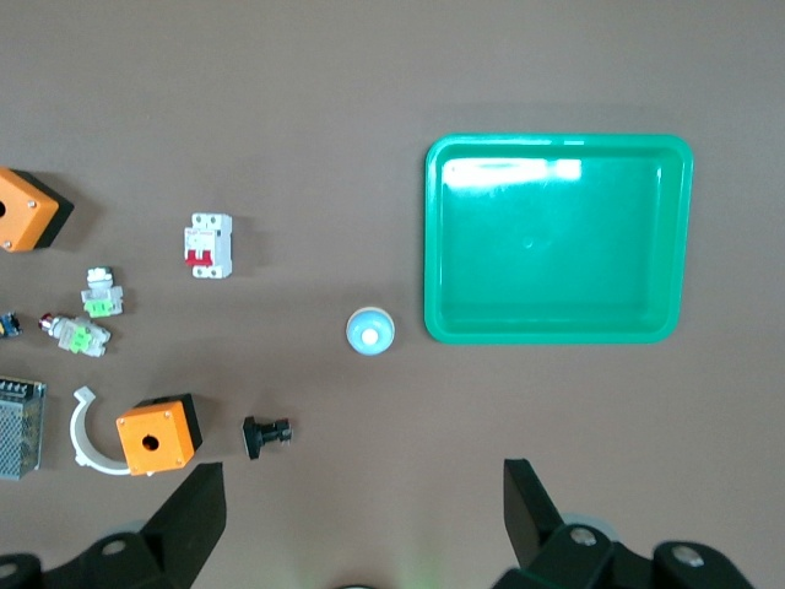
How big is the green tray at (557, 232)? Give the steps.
Physical size ≈ 33.3 cm
Edge pixels: (425, 239), (686, 239)
Size in the image = 686 - 425 = 261 px
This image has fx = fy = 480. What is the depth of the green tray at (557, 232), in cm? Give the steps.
Depth = focal length × physical size / size in the image = 480 × 33.3 / 261 = 61.2 cm
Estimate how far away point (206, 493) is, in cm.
13.5
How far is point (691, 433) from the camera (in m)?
0.672
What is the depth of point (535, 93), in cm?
59.5
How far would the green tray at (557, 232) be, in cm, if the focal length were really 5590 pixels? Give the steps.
Depth = focal length × physical size / size in the image = 5590 × 33.3 / 261 = 713.2 cm
